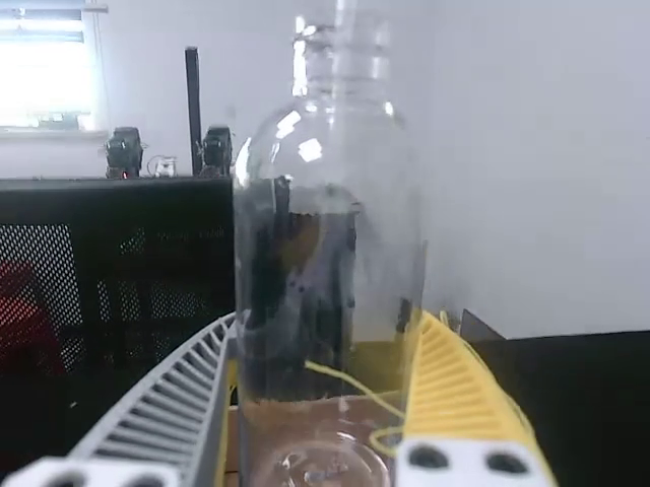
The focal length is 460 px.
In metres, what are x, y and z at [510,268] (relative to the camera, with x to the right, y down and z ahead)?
(0.523, 0.080, 1.222)

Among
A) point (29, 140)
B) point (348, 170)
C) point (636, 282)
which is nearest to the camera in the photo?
point (348, 170)

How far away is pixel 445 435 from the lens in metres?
0.084

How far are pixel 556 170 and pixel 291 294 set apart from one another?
3.597 ft

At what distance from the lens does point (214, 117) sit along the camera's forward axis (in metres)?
2.128

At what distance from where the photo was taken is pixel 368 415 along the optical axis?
99 mm

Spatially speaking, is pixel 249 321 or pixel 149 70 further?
pixel 149 70

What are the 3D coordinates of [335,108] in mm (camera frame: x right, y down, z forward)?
(4, -25, 88)

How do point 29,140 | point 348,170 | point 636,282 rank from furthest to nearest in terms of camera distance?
point 29,140
point 636,282
point 348,170

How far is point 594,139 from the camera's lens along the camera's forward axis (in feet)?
3.004

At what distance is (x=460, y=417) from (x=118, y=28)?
2.403 meters

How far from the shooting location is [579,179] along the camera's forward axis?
96.4 centimetres

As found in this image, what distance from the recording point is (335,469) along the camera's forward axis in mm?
100

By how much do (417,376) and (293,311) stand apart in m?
0.031

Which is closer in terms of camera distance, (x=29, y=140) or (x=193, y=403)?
(x=193, y=403)

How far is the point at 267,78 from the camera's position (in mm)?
2123

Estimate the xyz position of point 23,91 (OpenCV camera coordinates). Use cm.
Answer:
(-132.9, -67.4, 212.9)

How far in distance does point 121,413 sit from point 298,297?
39 mm

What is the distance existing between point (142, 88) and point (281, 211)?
7.434 ft

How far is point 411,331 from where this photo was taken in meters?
0.100

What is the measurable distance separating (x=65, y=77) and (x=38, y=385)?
6.868 ft

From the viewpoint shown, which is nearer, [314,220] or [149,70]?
[314,220]

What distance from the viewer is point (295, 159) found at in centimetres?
8.9
